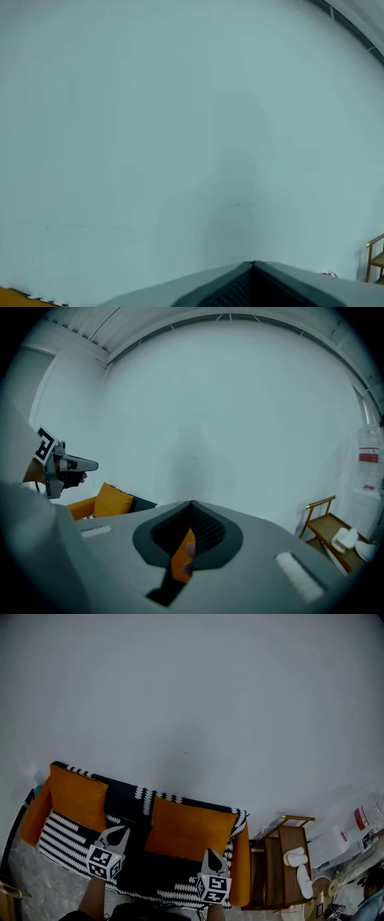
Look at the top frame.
- Guess how far the spot at 373,165 is from the lens. Measure in inches. Roughly is fine.
= 23
- Guess how far the spot at 248,54 is from the lens. Measure in inches. Roughly is fine.
= 24
- Guess how far the spot at 342,163 is from the lens. Measure in inches. Roughly is fine.
= 22
- Guess how far the spot at 271,74 is from the lens. Measure in inches. Roughly is fine.
= 24
